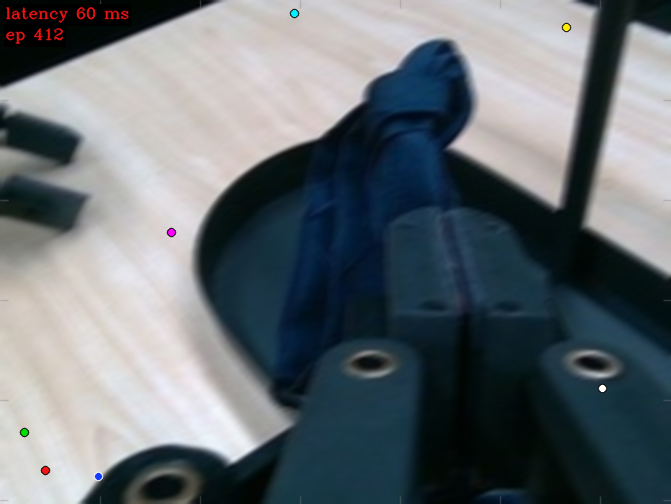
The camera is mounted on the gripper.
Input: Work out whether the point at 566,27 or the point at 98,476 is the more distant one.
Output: The point at 566,27.
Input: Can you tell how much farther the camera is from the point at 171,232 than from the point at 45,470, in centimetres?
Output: Around 9.2 cm.
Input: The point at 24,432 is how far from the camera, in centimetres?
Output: Around 28.5 cm.
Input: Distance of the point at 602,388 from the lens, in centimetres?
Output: Around 6.6 cm.
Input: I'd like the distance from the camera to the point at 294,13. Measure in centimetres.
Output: Around 53.4 cm.
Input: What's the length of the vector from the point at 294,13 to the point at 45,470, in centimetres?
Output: Around 40.0 cm.
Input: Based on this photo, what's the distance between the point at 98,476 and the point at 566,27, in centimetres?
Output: Around 43.3 cm.
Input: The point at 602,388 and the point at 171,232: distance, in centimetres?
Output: Around 32.0 cm.
